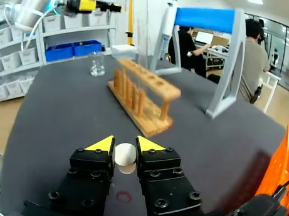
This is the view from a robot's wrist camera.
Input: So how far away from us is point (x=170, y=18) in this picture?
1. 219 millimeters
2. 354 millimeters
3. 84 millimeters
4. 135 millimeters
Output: 2.
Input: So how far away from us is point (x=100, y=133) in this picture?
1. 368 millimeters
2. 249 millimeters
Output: 2.
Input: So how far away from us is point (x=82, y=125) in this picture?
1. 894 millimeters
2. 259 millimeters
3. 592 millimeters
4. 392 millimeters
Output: 2.
